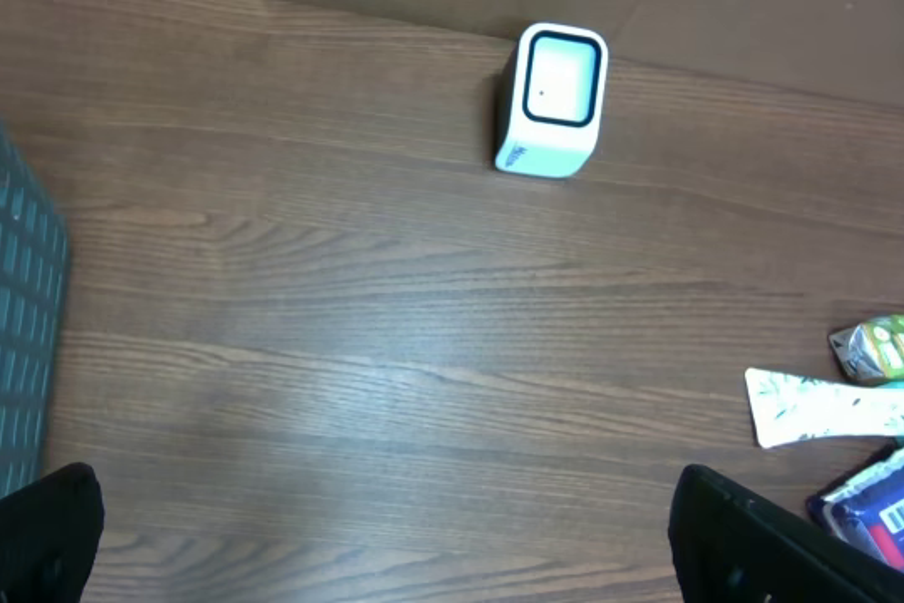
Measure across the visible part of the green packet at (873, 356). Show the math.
Actual size ≈ 6.4 cm
Edge pixels: (868, 320), (877, 385)
Size in the image = √((877 - 868)² + (385 - 320)²) = 66 px
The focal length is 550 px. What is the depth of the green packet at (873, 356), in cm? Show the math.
Distance = focal length × actual size / size in the image = 550 × 6.4 / 66 = 53.3 cm
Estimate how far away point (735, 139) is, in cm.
61.7
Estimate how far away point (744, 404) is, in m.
0.545
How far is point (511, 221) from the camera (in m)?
0.556
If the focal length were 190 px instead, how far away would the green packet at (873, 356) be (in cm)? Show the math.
Distance = focal length × actual size / size in the image = 190 × 6.4 / 66 = 18.4 cm
